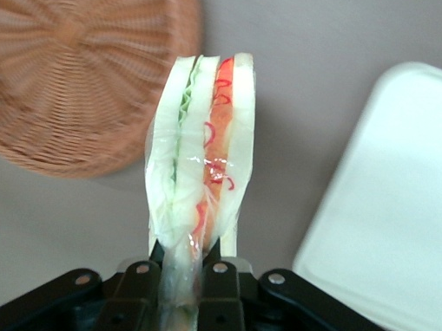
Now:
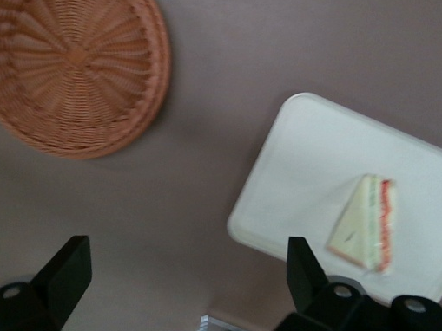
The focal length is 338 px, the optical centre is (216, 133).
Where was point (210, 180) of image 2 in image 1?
[265, 204]
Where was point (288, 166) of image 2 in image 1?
[388, 182]
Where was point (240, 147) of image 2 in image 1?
[309, 154]
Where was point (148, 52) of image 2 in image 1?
[167, 18]
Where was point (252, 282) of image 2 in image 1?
out of view
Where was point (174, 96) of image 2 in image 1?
hidden
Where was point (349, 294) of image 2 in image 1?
on the gripper
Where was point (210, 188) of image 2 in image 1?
[266, 215]
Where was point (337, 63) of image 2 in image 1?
out of view
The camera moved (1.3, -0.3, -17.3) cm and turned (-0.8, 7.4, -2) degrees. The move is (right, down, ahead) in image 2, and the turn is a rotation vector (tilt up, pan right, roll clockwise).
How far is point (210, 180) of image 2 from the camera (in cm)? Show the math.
Match in image 1: (265, 204)
Lens distortion: small
With the camera's turn undone = (265, 204) rotated by (0.8, -7.4, 2) degrees = (219, 199)
Disparity in y = 199 - 180 = 19 px
Pixels from centre = 199 - 133 = 66 px
Depth = (focal length * move down - pixels from centre * move ahead) / disparity = (338 * (-0.3) - 66 * (-17.3)) / 19 = (-101.4 - (-1141.8)) / 19 = 1040.4 / 19 = 54.8 cm
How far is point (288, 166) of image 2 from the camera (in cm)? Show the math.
Match in image 1: (388, 182)
Lens distortion: small
With the camera's turn undone = (388, 182) rotated by (0.8, -7.4, 2) degrees = (334, 180)
Disparity in x = 334 - 288 = 46 px
Pixels from centre = 334 - 216 = 118 px
Depth = (focal length * move right - pixels from centre * move ahead) / disparity = (338 * 1.3 - 118 * (-17.3)) / 46 = (439.4 - (-2041.4)) / 46 = 2480.8 / 46 = 53.9 cm
